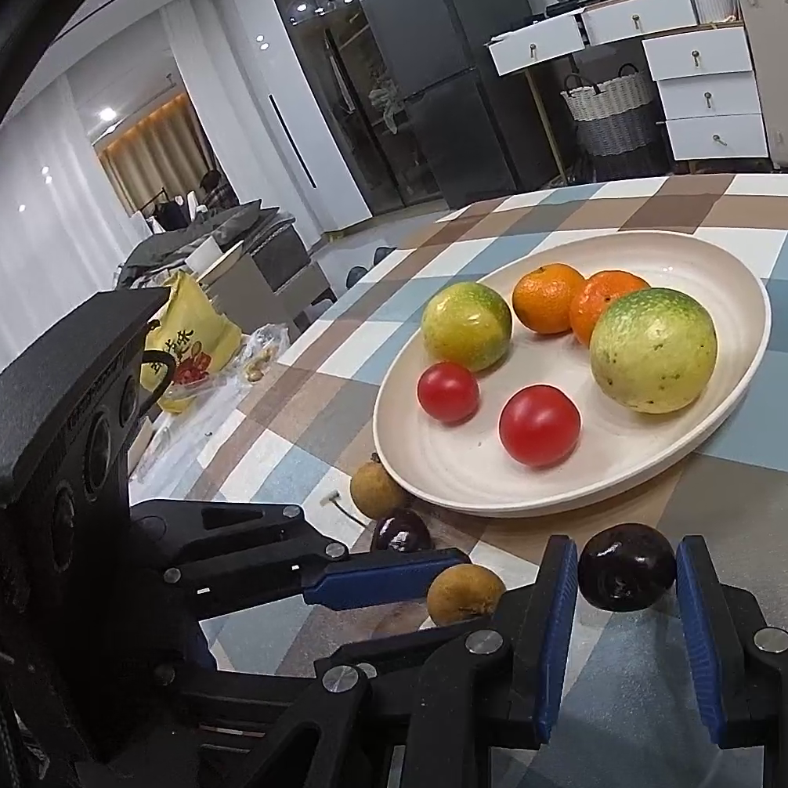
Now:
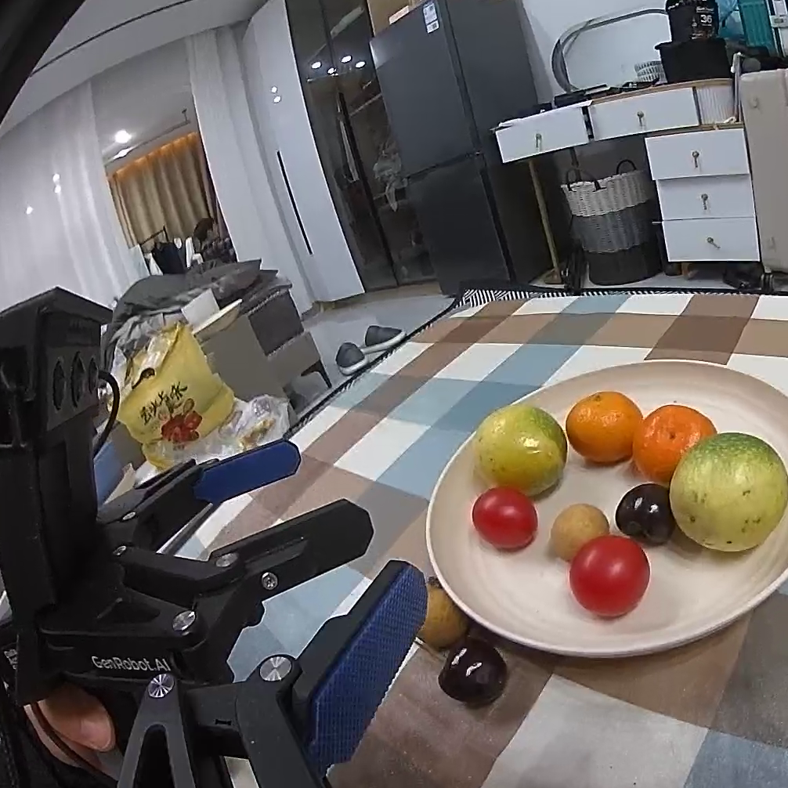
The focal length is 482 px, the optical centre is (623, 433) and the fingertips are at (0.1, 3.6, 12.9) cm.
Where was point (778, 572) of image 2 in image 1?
[694, 426]
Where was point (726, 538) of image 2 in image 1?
[646, 398]
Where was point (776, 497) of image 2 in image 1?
[695, 350]
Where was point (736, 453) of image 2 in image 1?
[646, 306]
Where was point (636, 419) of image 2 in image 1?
[578, 288]
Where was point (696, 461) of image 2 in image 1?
[607, 320]
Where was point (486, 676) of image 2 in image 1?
[408, 544]
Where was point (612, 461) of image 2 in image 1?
[558, 332]
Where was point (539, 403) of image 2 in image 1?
[489, 282]
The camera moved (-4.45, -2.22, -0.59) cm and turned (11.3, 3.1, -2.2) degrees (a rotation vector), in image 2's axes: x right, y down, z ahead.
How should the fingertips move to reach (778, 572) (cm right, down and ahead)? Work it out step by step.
In image 1: (694, 426)
Lens distortion: too large to triangulate
Estimated depth: about 19.2 cm
Right of the camera: about 6.6 cm
Down from the camera: about 5.9 cm
From the fingertips = (right, down, depth) - fingertips = (6.6, 5.9, 19.2) - (0.1, 3.6, 12.9) = (6.5, 2.3, 6.3) cm
Is that point where the fingertips would close? no
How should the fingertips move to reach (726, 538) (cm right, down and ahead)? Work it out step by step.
In image 1: (646, 398)
Lens distortion: small
With the camera's turn undone = (646, 398) rotated by (-11.3, -3.1, 2.2) degrees = (619, 494)
Shift in x = 619 - 726 = -107 px
Pixels from centre = 619 - 623 = -4 px
Depth = (focal length * move right - pixels from centre * move ahead) / shift = (482 * (-4.45) - (-4) * (-0.59)) / (-107) = (-2144.9 - 2.36) / (-107) = -2147.26 / (-107) = 20.1 cm
Right of the camera: about 4.4 cm
Down from the camera: about 4.5 cm
From the fingertips = (right, down, depth) - fingertips = (4.4, 4.5, 20.1) - (0.1, 3.6, 12.9) = (4.3, 0.9, 7.2) cm
Is that point where the fingertips would close? no
